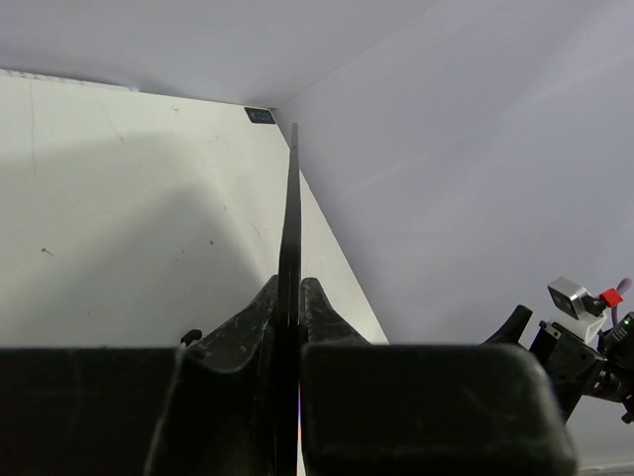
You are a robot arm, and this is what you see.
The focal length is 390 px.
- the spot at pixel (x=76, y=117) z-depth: 40.6 centimetres
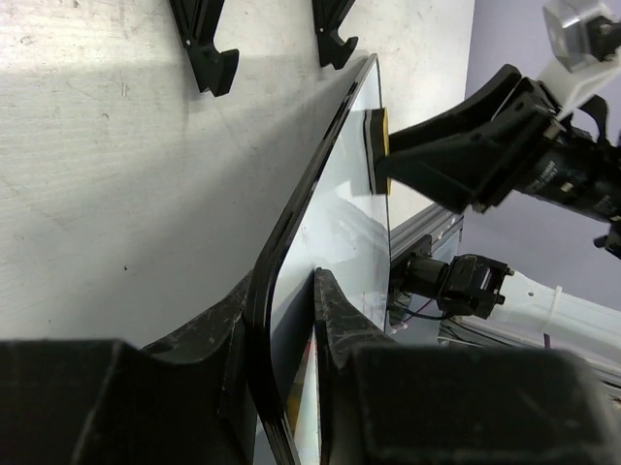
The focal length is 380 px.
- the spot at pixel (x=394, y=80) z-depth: 47.2 centimetres
